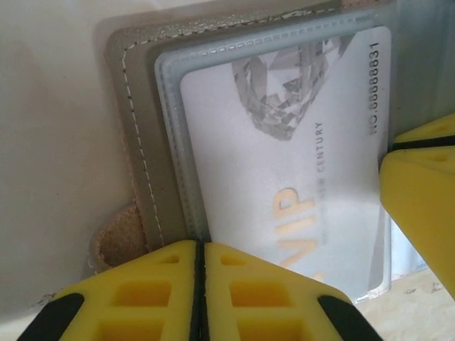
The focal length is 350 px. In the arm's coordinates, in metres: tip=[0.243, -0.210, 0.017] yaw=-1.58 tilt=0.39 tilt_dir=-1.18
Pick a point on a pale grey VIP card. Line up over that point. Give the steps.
Pale grey VIP card: at (287, 124)
Spot straight below the gripper: (195, 248)
Gap right in the picture ≈ 0.022 m
Gap up in the picture ≈ 0.037 m
Picture right, in the arm's axes = (cos(yaw), sin(yaw)) = (cos(-1.58), sin(-1.58)) = (-0.009, -1.000)
Picture up, in the arm's axes = (-sin(yaw), cos(yaw)) = (1.000, -0.009)
Move = gap right * picture right + gap up * picture up = 0.022 * (-0.009, -1.000) + 0.037 * (1.000, -0.009) = (0.037, -0.022) m
Target = tip + move = (0.243, -0.210) + (0.037, -0.022) = (0.280, -0.232) m
Distance to move = sqrt(0.037^2 + (-0.022)^2) = 0.043 m
Lined up before the move (within 0.02 m)? 0.043 >= 0.02, so no
